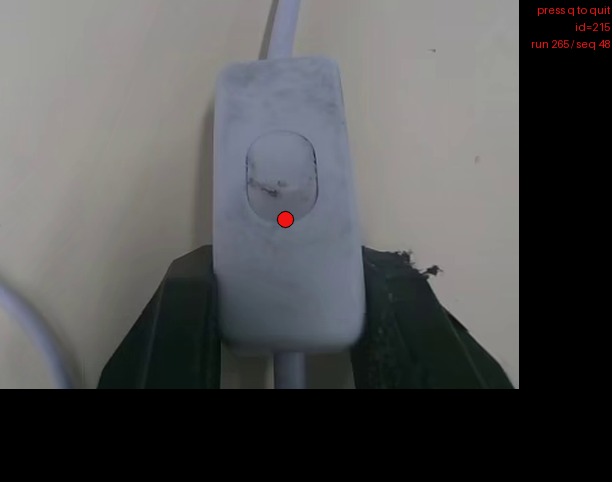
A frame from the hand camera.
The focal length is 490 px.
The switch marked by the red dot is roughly 1.2 centimeters across.
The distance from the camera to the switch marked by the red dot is 7.8 centimeters.
